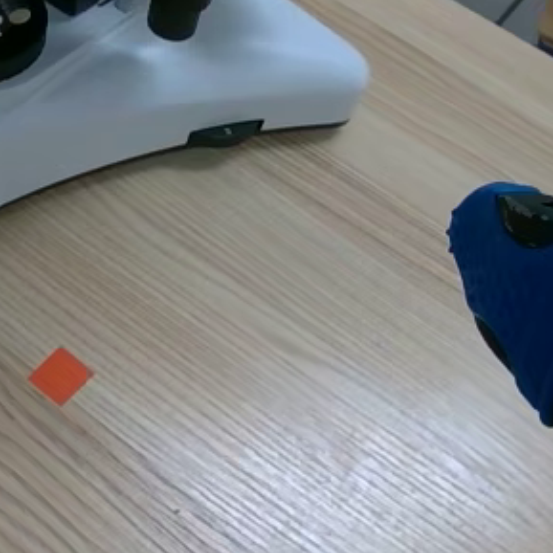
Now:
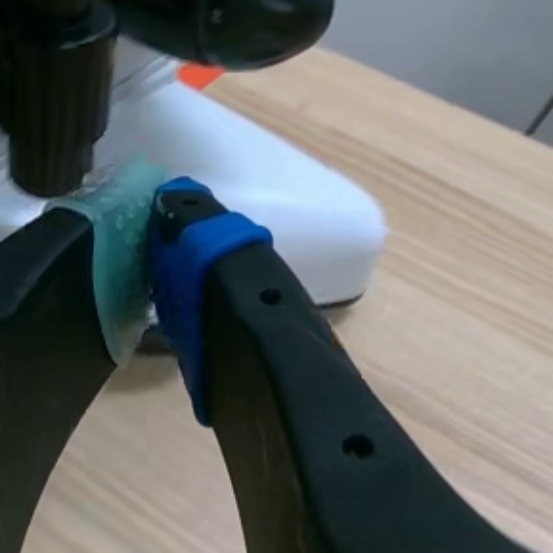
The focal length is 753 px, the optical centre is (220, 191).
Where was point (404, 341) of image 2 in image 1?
[374, 154]
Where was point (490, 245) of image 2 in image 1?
[442, 96]
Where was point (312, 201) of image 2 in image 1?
[322, 54]
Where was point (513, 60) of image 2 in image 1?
out of view
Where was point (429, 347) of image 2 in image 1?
[390, 159]
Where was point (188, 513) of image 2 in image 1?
[232, 240]
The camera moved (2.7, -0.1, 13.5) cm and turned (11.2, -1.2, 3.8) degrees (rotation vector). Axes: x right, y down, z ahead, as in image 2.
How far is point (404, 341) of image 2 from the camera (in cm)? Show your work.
Match in image 1: (374, 154)
Lens distortion: small
With the camera's turn undone = (374, 154) rotated by (-11.2, 1.2, -3.8) degrees = (394, 291)
Parallax in y = 291 - 341 = -50 px
Pixels from centre = 291 - 191 = 100 px
Depth = (focal length * move down - pixels from centre * move ahead) / parallax = (753 * (-0.1) - 100 * 13.5) / (-50) = (-75.3 - 1350) / (-50) = -1425.3 / (-50) = 28.5 cm
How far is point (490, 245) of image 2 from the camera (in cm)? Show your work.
Match in image 1: (442, 96)
Lens distortion: small
With the camera's turn undone = (442, 96) rotated by (-11.2, 1.2, -3.8) degrees = (456, 229)
Parallax in x = 456 - 490 = -34 px
Pixels from centre = 456 - 220 = 236 px
Depth = (focal length * move right - pixels from centre * move ahead) / parallax = (753 * 2.7 - 236 * 13.5) / (-34) = (2033.1 - 3186) / (-34) = -1152.9 / (-34) = 33.9 cm
